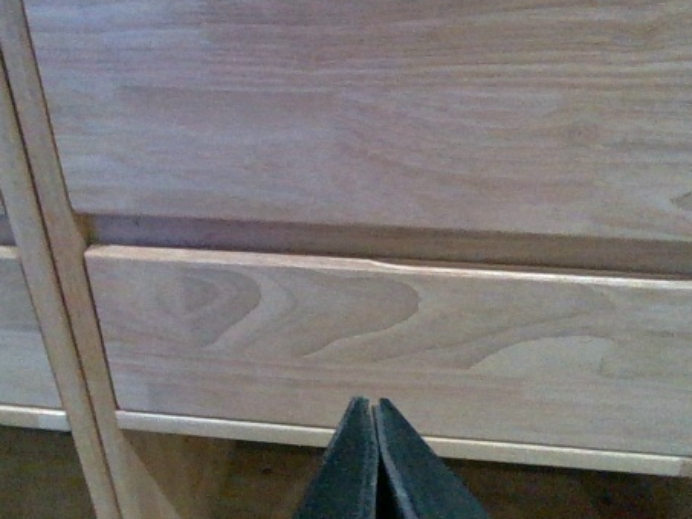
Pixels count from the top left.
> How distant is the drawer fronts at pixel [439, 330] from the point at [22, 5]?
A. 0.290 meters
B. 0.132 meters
A
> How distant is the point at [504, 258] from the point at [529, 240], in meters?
0.019 meters
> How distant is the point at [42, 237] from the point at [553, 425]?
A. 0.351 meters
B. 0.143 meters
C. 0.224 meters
A
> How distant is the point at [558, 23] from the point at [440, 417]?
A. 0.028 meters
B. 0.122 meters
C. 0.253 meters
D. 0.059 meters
C
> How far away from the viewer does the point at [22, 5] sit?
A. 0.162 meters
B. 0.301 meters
B
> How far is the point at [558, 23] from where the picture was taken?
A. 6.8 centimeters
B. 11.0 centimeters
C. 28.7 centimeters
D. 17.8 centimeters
C
